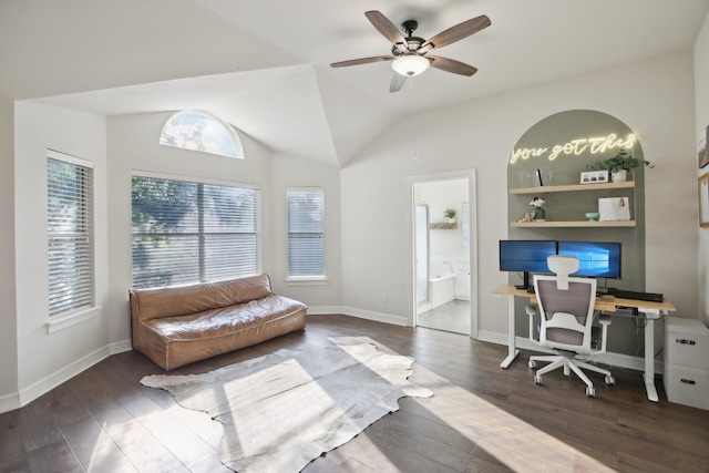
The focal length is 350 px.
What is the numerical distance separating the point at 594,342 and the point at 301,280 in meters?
4.01

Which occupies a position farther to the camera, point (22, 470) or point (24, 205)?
point (24, 205)

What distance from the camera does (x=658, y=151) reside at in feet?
10.8

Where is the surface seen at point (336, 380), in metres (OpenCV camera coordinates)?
(-0.17, 1.33, 3.19)

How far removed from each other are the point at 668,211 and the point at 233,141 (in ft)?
17.4

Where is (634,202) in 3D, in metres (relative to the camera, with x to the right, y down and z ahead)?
(2.75, -0.34, 3.39)

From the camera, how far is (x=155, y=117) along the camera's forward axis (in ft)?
14.1

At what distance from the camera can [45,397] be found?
9.61 ft

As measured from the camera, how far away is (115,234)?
400 cm

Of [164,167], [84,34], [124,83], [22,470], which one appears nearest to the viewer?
[22,470]

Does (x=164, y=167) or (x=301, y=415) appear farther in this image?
(x=164, y=167)

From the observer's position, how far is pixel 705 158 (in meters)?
2.77

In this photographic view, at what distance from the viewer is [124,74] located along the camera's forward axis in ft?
9.43

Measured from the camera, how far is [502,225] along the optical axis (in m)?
4.18

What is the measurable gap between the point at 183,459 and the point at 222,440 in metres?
0.25

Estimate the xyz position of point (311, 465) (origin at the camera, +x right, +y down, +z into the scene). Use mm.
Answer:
(-253, 1362, 2051)

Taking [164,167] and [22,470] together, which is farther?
[164,167]

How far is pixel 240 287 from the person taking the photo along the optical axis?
4.92 meters

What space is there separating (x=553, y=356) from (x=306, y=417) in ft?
8.68

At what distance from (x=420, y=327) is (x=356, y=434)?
9.08ft

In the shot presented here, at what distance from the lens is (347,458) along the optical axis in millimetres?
2119

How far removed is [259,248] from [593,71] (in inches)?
190

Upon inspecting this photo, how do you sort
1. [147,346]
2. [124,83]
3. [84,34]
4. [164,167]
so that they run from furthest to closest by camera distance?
1. [164,167]
2. [147,346]
3. [124,83]
4. [84,34]
